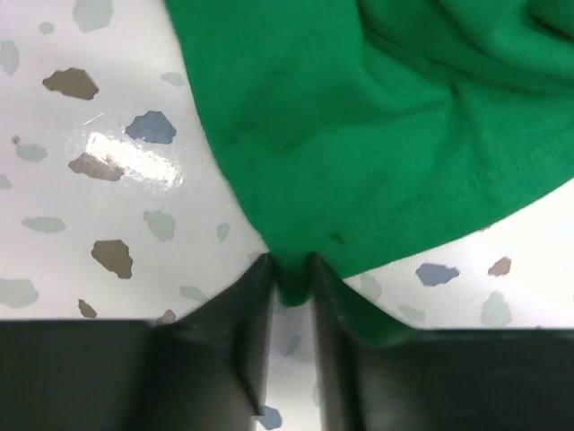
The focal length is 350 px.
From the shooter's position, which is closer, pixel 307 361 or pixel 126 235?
pixel 126 235

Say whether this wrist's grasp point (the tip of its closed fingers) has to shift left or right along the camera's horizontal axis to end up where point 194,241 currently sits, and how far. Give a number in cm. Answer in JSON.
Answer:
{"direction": "left", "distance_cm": 4.1}

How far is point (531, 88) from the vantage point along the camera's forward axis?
0.136m

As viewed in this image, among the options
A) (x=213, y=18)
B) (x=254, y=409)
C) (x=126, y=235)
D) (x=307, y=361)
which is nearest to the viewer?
(x=254, y=409)

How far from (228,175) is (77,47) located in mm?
70

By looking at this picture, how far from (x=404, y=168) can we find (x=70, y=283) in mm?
149

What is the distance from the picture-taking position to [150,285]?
15.2 centimetres

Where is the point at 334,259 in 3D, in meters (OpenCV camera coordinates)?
(0.017, 0.016, 0.151)

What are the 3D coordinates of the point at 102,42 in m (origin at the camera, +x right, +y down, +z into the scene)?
(-0.069, -0.065, 0.126)

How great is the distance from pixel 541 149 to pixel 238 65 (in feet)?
0.410

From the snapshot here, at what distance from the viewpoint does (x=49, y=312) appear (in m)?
0.153

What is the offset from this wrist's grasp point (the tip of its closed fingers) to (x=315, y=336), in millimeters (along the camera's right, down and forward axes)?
(11, 35, 13)

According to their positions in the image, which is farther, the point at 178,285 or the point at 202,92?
the point at 178,285

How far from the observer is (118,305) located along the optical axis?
0.154 metres

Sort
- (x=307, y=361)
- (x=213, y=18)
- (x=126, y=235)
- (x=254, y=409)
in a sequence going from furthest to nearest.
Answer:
(x=307, y=361), (x=126, y=235), (x=213, y=18), (x=254, y=409)

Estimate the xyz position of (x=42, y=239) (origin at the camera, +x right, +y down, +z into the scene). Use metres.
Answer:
(-0.104, 0.008, 0.144)

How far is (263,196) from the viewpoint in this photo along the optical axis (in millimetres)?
143

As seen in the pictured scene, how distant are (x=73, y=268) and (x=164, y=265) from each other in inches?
1.51

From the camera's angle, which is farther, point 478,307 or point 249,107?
point 478,307

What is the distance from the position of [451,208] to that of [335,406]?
101mm

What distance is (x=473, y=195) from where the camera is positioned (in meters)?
0.147

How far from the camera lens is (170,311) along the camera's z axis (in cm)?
15.6

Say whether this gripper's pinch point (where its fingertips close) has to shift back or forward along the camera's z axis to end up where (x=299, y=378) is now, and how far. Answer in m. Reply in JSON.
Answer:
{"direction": "forward", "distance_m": 0.019}

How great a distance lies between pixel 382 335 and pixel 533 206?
0.122m

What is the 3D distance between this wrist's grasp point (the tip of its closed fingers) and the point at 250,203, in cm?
3.0

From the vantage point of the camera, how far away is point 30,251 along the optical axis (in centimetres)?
14.5

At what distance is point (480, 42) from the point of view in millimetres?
123
